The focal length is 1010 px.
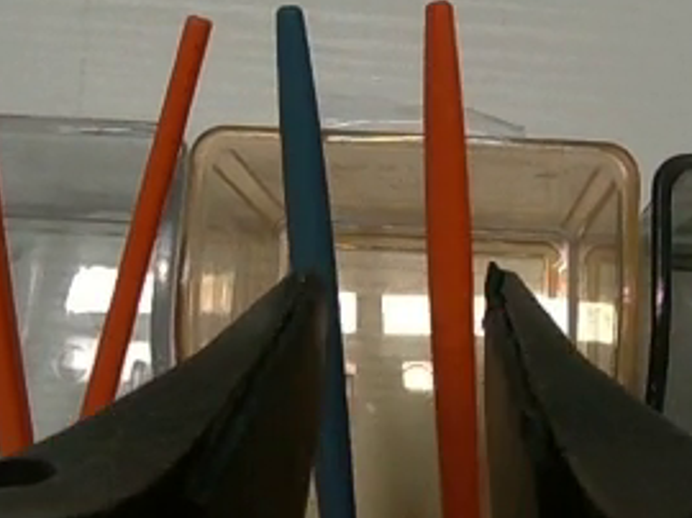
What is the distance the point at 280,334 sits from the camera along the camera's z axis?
0.12 metres

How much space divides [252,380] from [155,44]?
6.81 inches

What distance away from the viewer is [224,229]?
0.615 feet

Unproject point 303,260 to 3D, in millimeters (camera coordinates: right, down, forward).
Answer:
(-7, 0, 173)

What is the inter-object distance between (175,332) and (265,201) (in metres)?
0.03

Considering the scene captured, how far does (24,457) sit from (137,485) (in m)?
0.01

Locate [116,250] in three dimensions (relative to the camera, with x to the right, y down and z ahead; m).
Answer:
(-0.054, -0.003, 0.247)

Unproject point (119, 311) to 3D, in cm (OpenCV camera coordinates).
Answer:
(-3.9, 0.9, 18.2)

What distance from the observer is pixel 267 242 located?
19.7 cm

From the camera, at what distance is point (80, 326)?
0.804ft

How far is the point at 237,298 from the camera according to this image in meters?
0.20

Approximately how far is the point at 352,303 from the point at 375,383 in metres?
0.02

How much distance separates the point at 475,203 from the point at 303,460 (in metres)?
0.10

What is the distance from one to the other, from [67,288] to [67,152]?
0.109 feet

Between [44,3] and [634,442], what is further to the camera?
[44,3]

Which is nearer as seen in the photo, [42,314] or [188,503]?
[188,503]

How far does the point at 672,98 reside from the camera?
0.24m

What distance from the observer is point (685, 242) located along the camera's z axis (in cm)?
21.8

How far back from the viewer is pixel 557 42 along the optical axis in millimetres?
245

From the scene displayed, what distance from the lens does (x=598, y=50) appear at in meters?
0.24
